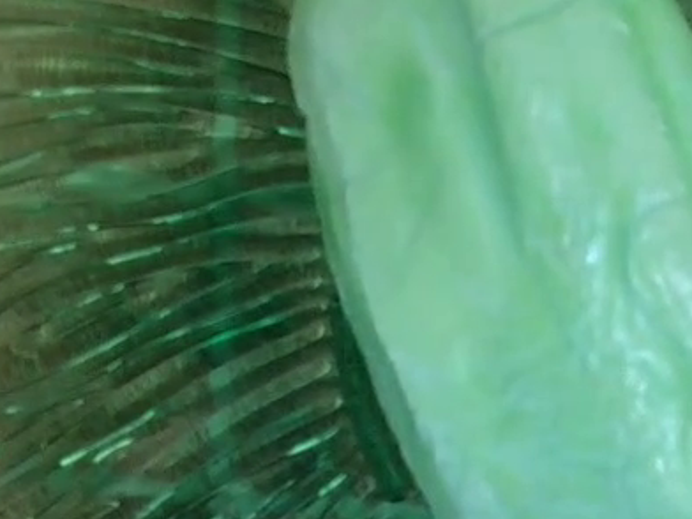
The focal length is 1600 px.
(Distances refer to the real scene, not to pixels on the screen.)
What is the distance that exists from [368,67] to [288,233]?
0.05m

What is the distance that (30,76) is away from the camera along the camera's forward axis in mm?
203

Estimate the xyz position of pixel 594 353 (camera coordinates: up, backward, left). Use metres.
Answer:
(-0.009, -0.147, -0.023)

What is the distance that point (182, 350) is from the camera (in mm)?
206

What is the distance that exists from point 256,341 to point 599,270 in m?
0.07

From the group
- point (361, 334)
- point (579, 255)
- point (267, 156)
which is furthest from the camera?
point (267, 156)

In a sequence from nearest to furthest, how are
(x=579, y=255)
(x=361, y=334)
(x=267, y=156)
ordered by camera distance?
(x=579, y=255) → (x=361, y=334) → (x=267, y=156)

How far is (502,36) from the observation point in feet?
0.49

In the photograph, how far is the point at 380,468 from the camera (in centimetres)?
20.5

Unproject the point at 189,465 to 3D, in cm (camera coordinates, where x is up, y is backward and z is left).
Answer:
(-2.6, -20.8, 2.0)

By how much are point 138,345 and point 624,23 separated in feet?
0.27

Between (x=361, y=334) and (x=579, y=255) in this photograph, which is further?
(x=361, y=334)

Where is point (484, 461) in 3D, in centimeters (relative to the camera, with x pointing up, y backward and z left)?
(-1.9, -15.3, -1.3)

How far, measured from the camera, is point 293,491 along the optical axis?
0.680 ft

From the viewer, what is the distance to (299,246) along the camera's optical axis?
202 mm

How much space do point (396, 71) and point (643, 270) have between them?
3.0 centimetres

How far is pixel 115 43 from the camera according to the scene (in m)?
0.20

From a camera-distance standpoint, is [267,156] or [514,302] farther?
[267,156]

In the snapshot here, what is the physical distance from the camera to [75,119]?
202 mm

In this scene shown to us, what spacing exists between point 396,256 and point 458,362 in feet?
0.04

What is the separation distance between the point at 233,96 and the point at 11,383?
4.5 centimetres

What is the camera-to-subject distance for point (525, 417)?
0.492 ft
